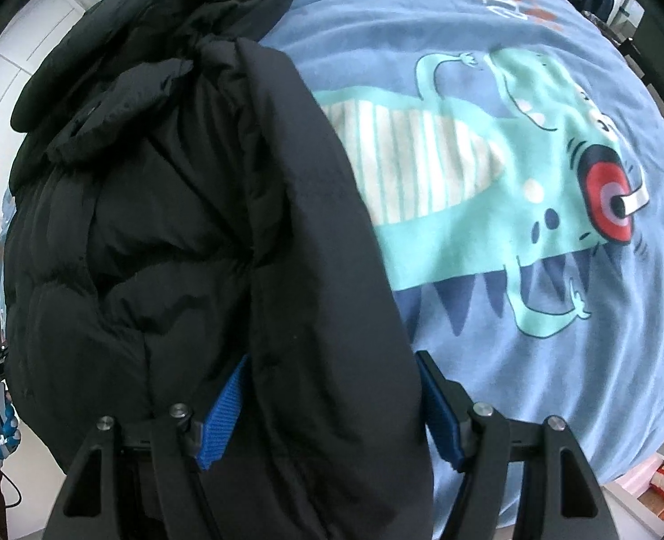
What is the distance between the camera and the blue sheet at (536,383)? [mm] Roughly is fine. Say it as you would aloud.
one hundred two millimetres
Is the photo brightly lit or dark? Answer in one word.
Bright
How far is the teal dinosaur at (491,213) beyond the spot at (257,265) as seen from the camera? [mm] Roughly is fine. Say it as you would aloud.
twenty-one millimetres
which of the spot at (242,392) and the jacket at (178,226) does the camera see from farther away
the jacket at (178,226)
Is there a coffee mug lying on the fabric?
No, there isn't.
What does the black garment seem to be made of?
It seems to be made of a smooth, padded synthetic fabric.
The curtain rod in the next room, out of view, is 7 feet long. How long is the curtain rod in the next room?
The curtain rod is 7 feet long.
